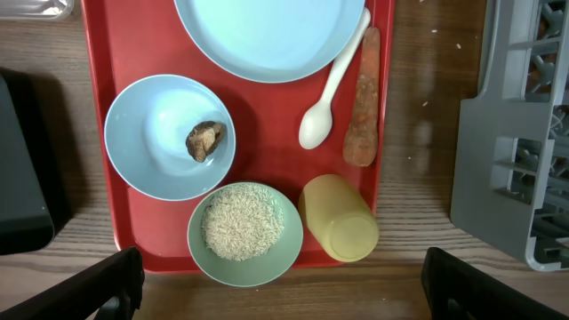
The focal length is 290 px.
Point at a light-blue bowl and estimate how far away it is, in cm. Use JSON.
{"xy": [166, 102], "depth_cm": 30.2}
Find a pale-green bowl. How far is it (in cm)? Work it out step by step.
Pixel: (250, 272)
Endpoints: (188, 234), (302, 234)
Size in pixels = 302 - 188 = 114 px
Actual size ~ 12.0 cm
Depth = focal length * actual size / size in pixels = 290 * 12.0 / 114 = 30.5 cm
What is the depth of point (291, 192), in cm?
34.3
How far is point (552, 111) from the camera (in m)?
0.245
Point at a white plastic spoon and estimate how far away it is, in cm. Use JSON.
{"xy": [316, 120], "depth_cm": 31.5}
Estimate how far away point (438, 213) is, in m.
0.373
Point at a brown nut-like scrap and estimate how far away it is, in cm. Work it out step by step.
Pixel: (206, 136)
Endpoints: (190, 154), (219, 122)
Size in pixels = sqrt((219 - 190)**2 + (154 - 122)**2) = 43 px
Actual size ~ 4.3 cm
Depth = focal length * actual size / size in pixels = 290 * 4.3 / 43 = 29.0 cm
